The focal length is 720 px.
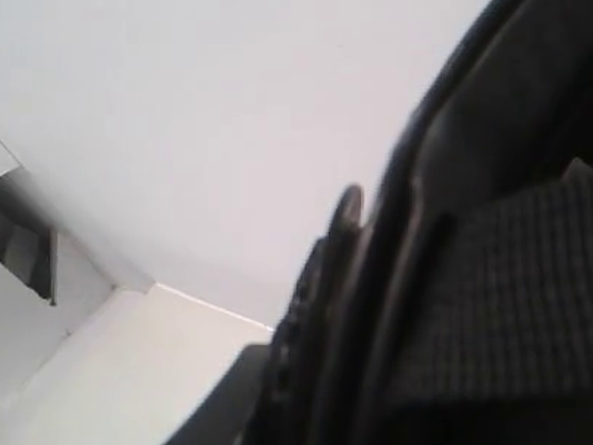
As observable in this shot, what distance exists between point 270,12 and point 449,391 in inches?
23.63

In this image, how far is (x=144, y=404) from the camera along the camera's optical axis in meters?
1.25

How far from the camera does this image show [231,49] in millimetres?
704

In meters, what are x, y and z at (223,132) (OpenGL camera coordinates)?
(-0.082, 0.101, -0.825)

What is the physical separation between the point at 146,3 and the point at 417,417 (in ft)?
2.37

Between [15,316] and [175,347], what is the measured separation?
0.51 m

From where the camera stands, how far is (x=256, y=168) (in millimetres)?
835

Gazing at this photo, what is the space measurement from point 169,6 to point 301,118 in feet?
0.55

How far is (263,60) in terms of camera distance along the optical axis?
0.69 m

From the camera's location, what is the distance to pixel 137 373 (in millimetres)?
1328

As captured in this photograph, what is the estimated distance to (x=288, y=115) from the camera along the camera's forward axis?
725 mm

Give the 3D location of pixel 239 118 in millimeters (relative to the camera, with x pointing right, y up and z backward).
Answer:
(-60, 112, -782)

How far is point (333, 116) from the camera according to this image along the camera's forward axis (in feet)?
2.24

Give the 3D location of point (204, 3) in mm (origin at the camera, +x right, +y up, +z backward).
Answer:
(-85, 204, -679)

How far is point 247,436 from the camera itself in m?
0.09

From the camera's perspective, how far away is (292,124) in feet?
2.40
